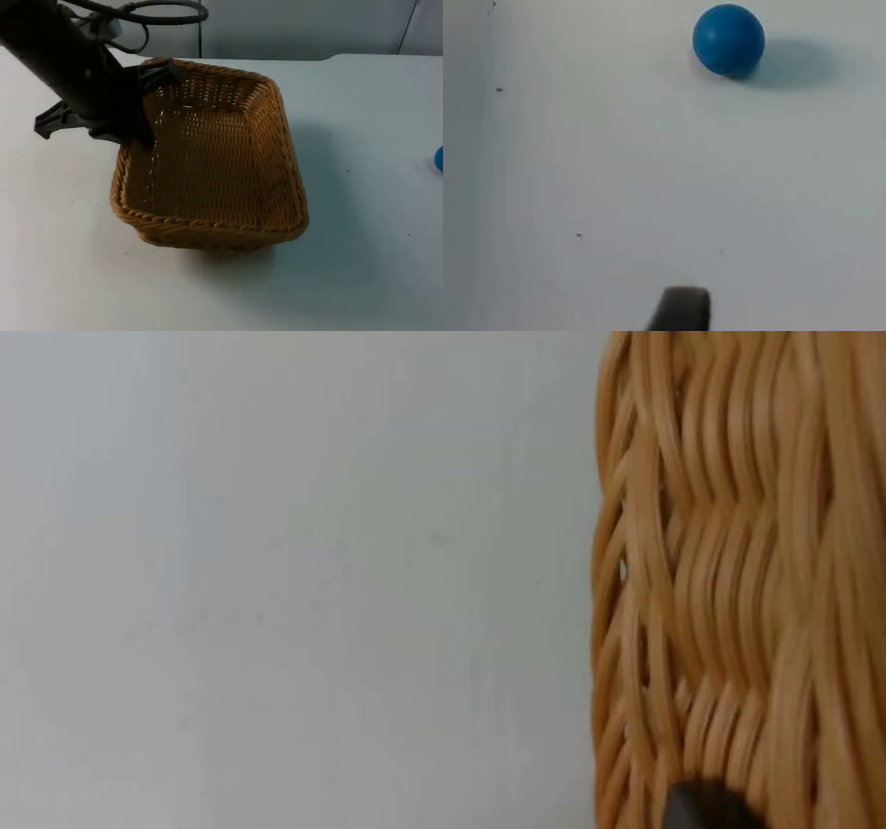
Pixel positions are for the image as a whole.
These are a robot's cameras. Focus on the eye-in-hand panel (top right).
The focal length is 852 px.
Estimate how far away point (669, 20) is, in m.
0.560
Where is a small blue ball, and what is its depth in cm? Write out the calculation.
Position in the image: (728, 38)
Opposite edges: (729, 4), (729, 77)
Apparent span = 77 − 4 = 73 px
Real span ≈ 4.3 cm
Depth = focal length × real span ÷ apparent span = 852 × 4.3 ÷ 73 = 50.2 cm
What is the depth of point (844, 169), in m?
0.477
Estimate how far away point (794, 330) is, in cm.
41.5
